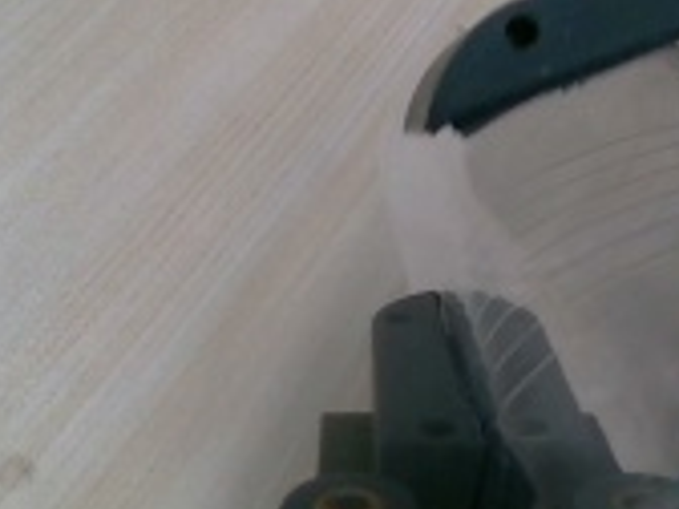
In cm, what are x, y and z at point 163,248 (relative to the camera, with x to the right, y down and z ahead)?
(-3.7, -0.1, 18.7)

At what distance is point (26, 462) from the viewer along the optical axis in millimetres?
157

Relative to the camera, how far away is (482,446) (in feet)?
0.261

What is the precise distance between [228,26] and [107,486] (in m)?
0.115

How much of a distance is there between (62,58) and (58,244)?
44mm

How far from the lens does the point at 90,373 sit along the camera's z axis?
0.555 feet

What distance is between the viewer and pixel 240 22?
0.728ft

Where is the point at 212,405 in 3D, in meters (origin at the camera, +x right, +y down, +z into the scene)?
(-0.026, 0.031, 0.179)

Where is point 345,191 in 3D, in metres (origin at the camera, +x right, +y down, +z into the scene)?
(0.002, -0.015, 0.218)

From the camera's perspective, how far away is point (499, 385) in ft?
0.287

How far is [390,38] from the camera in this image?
24.7 centimetres

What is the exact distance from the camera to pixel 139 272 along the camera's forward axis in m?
0.182

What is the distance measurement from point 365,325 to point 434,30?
0.098 m

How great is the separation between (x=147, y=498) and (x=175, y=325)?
0.118 feet

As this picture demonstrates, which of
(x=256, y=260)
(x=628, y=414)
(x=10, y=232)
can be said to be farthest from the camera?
(x=256, y=260)

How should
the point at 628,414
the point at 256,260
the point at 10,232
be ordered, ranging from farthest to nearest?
the point at 256,260
the point at 10,232
the point at 628,414

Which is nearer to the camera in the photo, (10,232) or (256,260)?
(10,232)

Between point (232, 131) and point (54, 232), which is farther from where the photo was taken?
point (232, 131)

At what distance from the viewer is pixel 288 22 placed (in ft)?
0.755

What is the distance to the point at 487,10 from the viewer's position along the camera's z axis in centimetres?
27.2

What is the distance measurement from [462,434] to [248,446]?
0.348ft

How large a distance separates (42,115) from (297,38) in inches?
2.84
